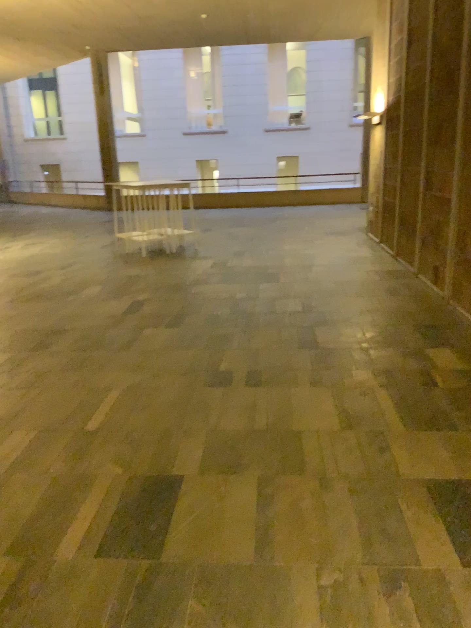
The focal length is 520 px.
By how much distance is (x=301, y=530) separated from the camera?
2250 millimetres

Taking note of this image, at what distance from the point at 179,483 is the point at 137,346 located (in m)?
2.09

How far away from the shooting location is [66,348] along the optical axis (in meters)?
4.53

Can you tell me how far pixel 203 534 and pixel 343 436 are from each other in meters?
1.09

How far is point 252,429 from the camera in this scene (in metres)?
3.11

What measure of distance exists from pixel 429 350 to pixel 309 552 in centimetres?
249

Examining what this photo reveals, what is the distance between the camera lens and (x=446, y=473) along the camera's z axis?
2617 millimetres

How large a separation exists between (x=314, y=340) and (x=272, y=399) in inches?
46.5

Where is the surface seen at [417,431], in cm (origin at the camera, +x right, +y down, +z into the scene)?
(105, 72, 302)

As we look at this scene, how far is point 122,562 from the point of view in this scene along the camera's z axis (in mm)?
2105

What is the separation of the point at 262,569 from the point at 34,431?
1.76 meters

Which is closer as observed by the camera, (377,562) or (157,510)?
(377,562)

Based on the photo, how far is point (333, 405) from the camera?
11.1 ft

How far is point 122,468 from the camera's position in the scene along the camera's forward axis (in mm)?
2750

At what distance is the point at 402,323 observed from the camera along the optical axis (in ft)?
15.8

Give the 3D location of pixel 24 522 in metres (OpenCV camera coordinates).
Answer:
(-0.95, 0.97, 2.37)

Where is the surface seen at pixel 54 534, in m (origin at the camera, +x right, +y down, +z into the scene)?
(-0.78, 0.99, 2.28)

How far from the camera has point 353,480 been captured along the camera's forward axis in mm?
2580

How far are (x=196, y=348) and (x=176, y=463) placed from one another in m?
1.75
